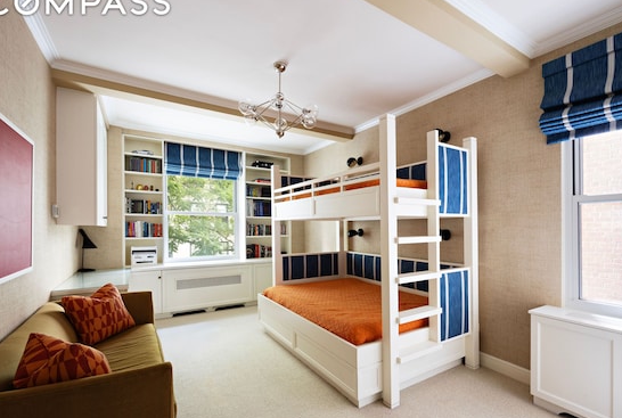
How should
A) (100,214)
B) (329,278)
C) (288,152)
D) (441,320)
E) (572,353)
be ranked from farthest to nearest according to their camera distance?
(288,152)
(329,278)
(100,214)
(441,320)
(572,353)

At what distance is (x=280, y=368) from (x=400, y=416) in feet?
3.71

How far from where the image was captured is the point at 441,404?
6.90 feet

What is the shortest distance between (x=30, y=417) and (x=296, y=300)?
7.04 feet

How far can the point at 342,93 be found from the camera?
324 centimetres

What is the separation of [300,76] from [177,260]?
3.34m

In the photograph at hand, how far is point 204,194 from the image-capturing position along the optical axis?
16.7 ft

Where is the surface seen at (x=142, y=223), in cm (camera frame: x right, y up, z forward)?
(-240, -22, 457)

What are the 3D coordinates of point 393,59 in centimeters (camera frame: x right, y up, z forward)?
(70, 125, 256)

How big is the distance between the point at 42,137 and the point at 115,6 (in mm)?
1146

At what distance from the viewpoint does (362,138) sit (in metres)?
4.23

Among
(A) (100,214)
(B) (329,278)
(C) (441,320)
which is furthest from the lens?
(B) (329,278)

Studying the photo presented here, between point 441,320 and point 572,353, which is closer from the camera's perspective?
point 572,353

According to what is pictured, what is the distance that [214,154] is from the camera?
500cm

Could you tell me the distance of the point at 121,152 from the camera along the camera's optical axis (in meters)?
4.41

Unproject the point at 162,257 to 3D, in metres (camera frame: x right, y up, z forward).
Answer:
(-2.18, -0.73, 4.68)

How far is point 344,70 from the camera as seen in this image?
274 cm

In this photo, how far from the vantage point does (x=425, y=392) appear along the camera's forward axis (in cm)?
228

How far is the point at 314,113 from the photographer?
8.60 ft

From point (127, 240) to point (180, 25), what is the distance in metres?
3.35

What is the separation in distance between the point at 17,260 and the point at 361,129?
11.9ft

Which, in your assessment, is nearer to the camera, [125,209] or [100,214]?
[100,214]

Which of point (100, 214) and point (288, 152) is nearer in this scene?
point (100, 214)
